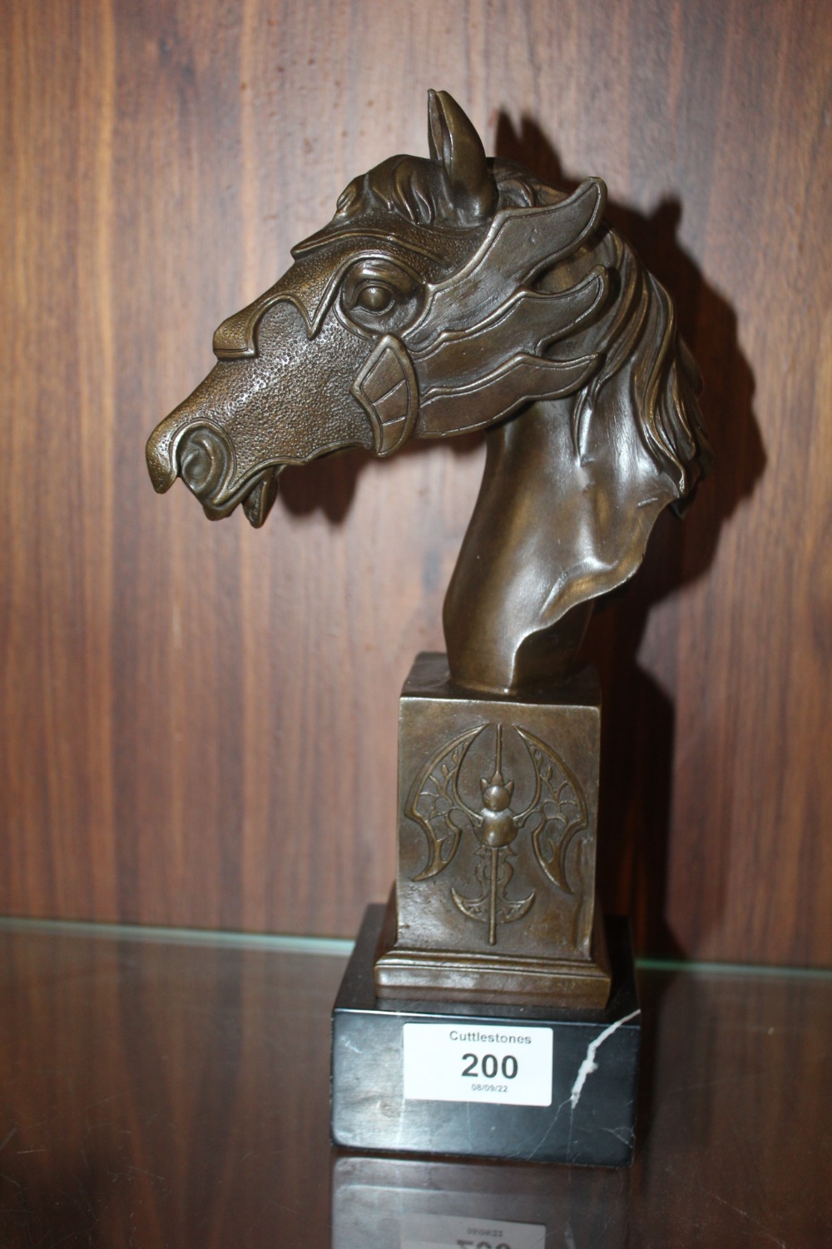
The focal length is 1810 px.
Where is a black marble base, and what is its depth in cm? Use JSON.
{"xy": [487, 1126], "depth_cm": 55.4}
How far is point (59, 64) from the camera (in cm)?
64.7
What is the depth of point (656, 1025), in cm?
64.2
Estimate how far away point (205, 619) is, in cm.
68.2
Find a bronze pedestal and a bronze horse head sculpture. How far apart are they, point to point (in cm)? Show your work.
Bronze pedestal: at (497, 847), depth ≈ 55.4 cm
Bronze horse head sculpture: at (462, 361), depth ≈ 52.6 cm
Offset in the image plane ≈ 14.5 cm
Depth offset = 55.4 - 52.6 = 2.8 cm
Total distance = sqrt(offset in the image plane^2 + depth offset^2) = sqrt(14.5^2 + 2.8^2) = 14.8 cm
